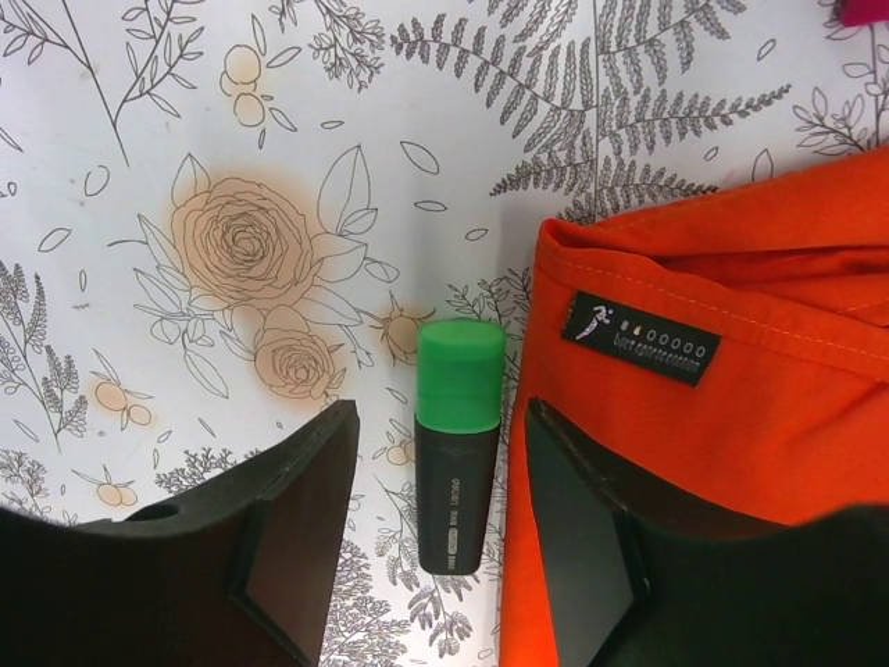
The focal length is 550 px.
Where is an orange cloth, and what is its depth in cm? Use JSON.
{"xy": [773, 264], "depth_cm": 14.2}
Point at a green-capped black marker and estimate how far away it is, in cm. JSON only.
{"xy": [461, 353], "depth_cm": 15.6}
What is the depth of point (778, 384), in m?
0.14
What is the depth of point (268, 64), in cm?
13.6
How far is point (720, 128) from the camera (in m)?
0.14
